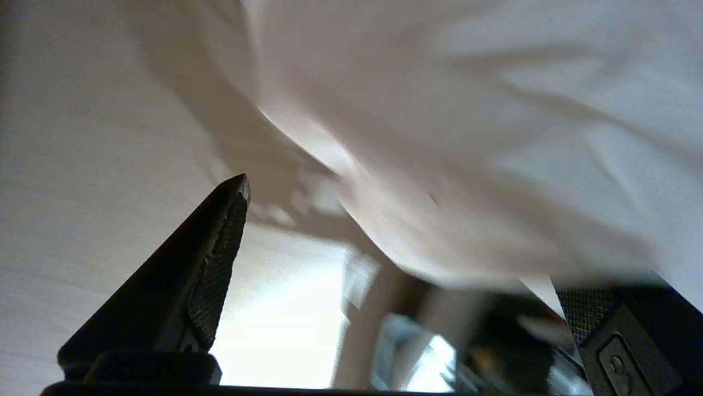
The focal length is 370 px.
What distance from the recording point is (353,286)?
0.87m

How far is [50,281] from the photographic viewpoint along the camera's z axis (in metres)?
0.88

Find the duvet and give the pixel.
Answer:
(471, 164)

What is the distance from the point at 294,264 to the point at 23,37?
77.3 cm

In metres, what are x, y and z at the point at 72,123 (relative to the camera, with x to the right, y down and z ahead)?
(-0.640, -0.172, 0.832)

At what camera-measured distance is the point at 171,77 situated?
0.82 metres

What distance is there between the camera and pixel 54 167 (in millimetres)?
847

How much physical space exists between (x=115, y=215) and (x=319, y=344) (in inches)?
22.58

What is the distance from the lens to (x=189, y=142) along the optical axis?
839mm

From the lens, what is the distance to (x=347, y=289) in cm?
87.1

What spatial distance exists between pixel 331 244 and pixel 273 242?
0.14 meters

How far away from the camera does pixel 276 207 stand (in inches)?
33.58

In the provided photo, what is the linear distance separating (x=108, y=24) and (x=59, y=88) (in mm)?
185

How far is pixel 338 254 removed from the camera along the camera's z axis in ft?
2.83

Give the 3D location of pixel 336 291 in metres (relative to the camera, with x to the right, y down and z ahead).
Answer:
(-0.036, 0.224, 0.871)
